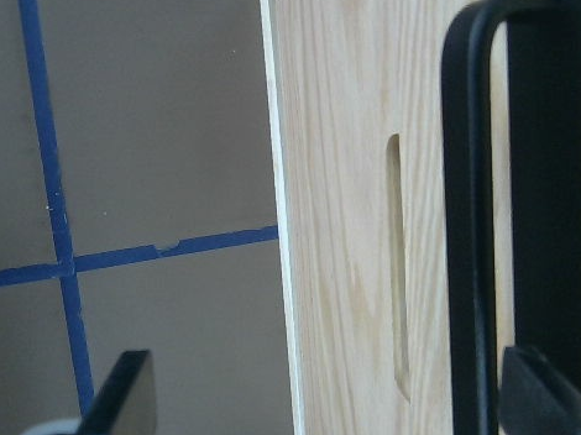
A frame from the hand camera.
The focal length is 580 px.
The estimated depth of point (414,182) from the camera is 0.236 m.
The actual distance between point (325,126) and point (224,125) is close to 0.091 m.
Looking through the camera, point (202,226) is about 0.384 m away.
The range from the camera to point (466,89) is 0.142 m.
